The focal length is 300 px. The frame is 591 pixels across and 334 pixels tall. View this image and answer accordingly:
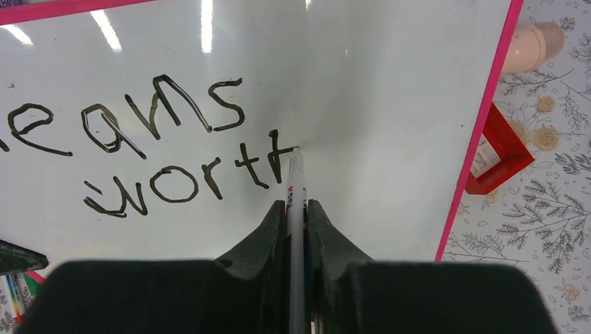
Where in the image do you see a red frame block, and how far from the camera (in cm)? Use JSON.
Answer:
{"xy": [498, 149], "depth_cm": 33.5}

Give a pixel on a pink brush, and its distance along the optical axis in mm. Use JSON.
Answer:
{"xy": [533, 45], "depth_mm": 301}

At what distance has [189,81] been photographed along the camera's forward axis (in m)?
0.15

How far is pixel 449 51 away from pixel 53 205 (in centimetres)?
26.1

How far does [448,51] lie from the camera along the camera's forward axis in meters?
0.16

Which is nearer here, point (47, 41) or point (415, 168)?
point (47, 41)

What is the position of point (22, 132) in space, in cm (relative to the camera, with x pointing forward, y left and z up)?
(16.4, 15.1, 2.1)

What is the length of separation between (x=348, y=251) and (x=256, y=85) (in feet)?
0.35

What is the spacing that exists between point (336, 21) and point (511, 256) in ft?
1.10

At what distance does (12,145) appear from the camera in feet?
0.55

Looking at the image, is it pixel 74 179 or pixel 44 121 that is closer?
pixel 44 121

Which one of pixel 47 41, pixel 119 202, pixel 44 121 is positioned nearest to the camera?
pixel 47 41

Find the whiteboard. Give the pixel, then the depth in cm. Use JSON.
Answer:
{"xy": [397, 97], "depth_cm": 17.1}

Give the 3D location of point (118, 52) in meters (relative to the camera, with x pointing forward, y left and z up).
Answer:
(0.141, 0.085, 0.056)

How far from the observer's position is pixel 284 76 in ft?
0.51

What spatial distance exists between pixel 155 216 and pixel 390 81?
179mm

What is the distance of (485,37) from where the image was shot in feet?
0.51

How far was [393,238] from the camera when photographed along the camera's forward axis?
0.26 m

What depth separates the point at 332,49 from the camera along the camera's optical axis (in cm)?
15.0

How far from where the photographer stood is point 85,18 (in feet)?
0.43

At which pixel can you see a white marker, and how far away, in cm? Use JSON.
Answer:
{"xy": [295, 177], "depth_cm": 15.7}
